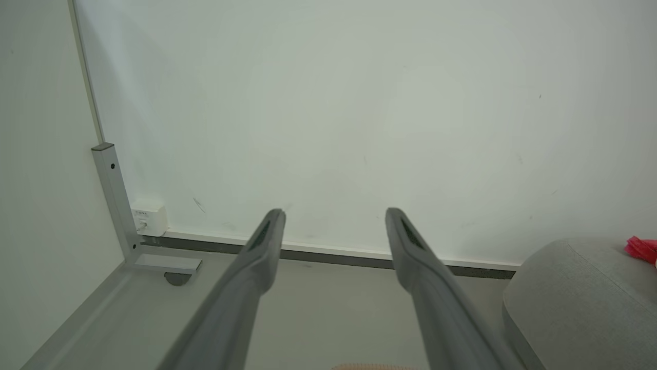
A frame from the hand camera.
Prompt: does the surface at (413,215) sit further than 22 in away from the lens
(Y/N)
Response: Y

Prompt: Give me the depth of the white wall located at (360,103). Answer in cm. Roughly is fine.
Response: The camera is 62 cm from the white wall located at (360,103).

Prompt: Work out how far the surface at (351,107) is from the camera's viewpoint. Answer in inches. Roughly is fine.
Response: I'd estimate 25 in.

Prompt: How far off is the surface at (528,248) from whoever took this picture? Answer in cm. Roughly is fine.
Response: 84 cm or so.

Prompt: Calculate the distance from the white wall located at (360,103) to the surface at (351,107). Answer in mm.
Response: Just about 24 mm.

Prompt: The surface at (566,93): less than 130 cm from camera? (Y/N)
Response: Y

